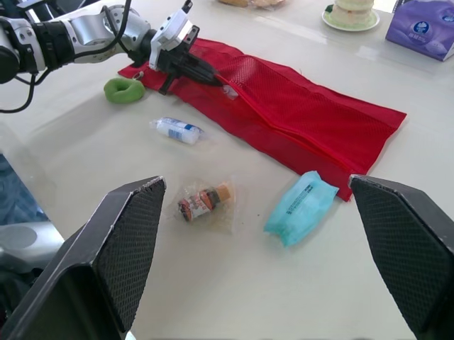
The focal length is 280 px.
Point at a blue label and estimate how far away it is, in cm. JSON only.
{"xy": [421, 27], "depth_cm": 49.3}
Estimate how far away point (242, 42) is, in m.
0.57
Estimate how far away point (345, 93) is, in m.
0.45
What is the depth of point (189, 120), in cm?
44.5
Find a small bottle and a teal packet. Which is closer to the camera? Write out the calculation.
Small bottle: at (201, 203), depth ≈ 33.7 cm
Teal packet: at (303, 205), depth ≈ 30.6 cm
Comparison: 30.6 < 33.7
Answer: teal packet
